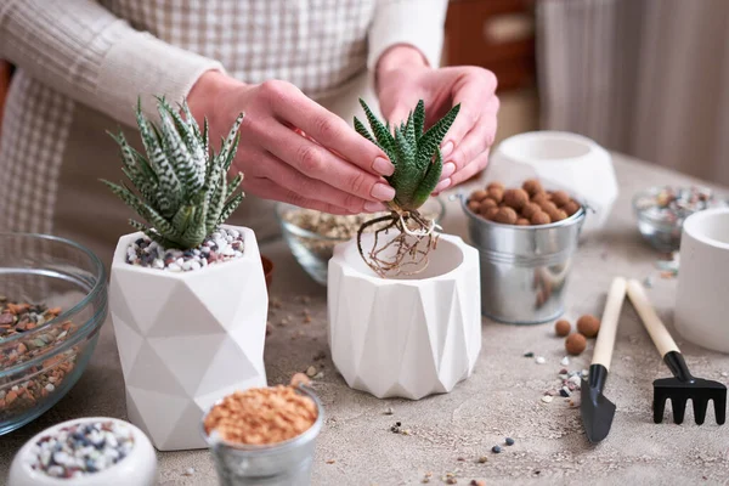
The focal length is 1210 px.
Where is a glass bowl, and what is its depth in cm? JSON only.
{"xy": [328, 232], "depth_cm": 93.3}
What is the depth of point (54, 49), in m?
0.92
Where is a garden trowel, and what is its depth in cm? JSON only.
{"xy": [600, 368], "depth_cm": 82.6}
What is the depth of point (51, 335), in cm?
78.4
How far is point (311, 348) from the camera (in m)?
0.88
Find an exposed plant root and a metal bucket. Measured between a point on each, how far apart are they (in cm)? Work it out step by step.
Exposed plant root: pixel (401, 243), depth ≈ 83.6 cm
Metal bucket: pixel (524, 266), depth ≈ 88.7 cm
Offset across the image ≈ 9.3 cm
Depth offset = 88.7 − 83.6 = 5.1 cm
Distance = √(offset across the image² + depth offset²) = √(9.3² + 5.1²) = 10.6 cm
